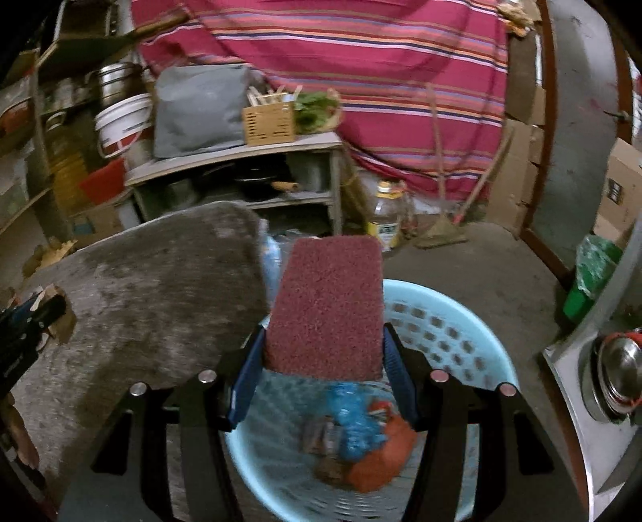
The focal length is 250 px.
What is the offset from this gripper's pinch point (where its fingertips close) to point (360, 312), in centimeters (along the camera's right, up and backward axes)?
(1.7, 1.4, 1.5)

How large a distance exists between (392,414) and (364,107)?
43.74 inches

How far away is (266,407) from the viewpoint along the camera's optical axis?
201 mm

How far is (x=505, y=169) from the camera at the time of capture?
1078 millimetres

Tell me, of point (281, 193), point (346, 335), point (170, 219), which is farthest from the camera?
point (281, 193)

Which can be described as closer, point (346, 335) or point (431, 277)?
point (346, 335)

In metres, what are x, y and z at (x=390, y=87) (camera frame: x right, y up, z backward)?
(0.308, 0.791, -0.869)

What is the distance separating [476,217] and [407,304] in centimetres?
137.3

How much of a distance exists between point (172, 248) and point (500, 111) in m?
1.56

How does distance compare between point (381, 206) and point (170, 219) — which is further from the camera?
point (381, 206)

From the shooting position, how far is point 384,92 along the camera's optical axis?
2.904 ft

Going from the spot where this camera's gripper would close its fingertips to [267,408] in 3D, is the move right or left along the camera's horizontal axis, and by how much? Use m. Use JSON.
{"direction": "left", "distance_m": 0.053}

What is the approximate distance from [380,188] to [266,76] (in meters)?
0.69

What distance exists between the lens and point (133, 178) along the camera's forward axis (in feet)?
2.17

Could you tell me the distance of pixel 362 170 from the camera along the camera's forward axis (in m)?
1.13

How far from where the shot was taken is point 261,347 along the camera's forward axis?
0.10 m

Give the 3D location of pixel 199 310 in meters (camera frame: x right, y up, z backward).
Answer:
(-0.137, -0.051, -0.248)

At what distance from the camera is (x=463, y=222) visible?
4.188ft

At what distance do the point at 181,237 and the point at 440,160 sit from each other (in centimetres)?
116.6

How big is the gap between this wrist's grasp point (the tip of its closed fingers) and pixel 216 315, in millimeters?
160

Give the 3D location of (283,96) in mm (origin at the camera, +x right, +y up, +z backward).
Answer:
(-120, 524, -639)

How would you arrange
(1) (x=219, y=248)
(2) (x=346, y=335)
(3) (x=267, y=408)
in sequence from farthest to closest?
1. (1) (x=219, y=248)
2. (3) (x=267, y=408)
3. (2) (x=346, y=335)

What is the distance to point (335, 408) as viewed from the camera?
12.39 inches

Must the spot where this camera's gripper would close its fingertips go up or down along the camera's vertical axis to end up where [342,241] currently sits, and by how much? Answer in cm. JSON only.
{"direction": "up", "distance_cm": 4.9}

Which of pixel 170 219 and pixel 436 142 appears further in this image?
pixel 436 142

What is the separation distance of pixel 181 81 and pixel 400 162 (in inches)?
40.24

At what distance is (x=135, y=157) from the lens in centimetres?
76.1
